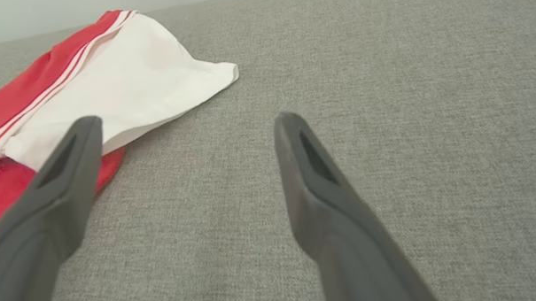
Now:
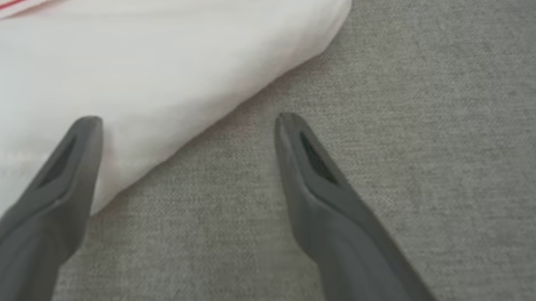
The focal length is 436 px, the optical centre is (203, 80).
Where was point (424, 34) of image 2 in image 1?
out of view
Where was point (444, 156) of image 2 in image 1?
out of view
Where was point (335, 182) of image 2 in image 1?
on the gripper
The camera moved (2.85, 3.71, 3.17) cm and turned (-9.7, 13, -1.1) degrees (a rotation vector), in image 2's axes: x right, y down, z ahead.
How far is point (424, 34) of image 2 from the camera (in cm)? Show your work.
Same point in image 1: out of view, so can't triangulate
Depth ≈ 13.7 cm
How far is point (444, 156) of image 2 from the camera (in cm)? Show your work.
Same point in image 1: out of view, so can't triangulate
Depth ≈ 11.2 cm
